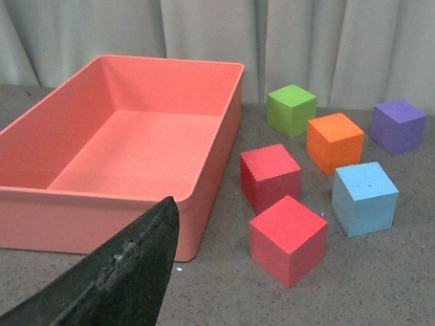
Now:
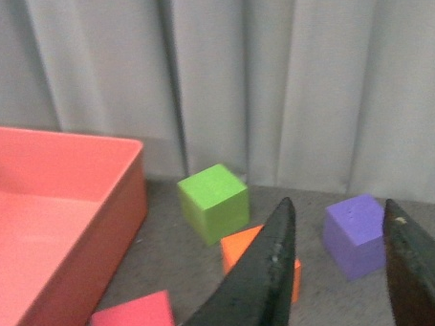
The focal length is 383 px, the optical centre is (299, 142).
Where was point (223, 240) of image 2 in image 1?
[310, 122]
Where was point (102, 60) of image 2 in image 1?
[208, 9]
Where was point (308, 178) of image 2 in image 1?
[353, 98]
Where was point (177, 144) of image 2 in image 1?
[256, 75]
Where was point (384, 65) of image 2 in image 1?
[411, 7]
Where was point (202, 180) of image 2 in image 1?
[283, 92]
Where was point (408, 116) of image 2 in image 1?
[428, 45]
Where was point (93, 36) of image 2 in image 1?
out of view
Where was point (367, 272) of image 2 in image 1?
[404, 151]
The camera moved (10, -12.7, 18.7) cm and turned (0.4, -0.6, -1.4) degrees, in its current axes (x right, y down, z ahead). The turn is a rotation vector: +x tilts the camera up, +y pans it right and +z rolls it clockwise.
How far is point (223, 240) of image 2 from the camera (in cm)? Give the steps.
In image 1: (310, 122)
Lens distortion: small
Without the rotation = (310, 122) rotated by (-0.4, 0.6, 1.4) degrees = (314, 125)
Shift in y = 125 - 240 = -115 px
Pixels from centre = 125 - 142 = -17 px
Depth = (focal length * move down - pixels from centre * move ahead) / shift = (383 * (-12.7) - (-17) * 18.7) / (-115) = (-4864.1 - (-317.9)) / (-115) = -4546.2 / (-115) = 39.5 cm
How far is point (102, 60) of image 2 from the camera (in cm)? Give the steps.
In image 1: (208, 9)
Lens distortion: small
Without the rotation = (208, 9) rotated by (-0.4, 0.6, 1.4) degrees = (216, 10)
Shift in x = 216 - 102 = 114 px
Pixels from centre = 216 - 299 = -83 px
Depth = (focal length * move right - pixels from centre * move ahead) / shift = (383 * 10 - (-83) * 18.7) / 114 = (3830 - (-1552.1)) / 114 = 5382.1 / 114 = 47.2 cm
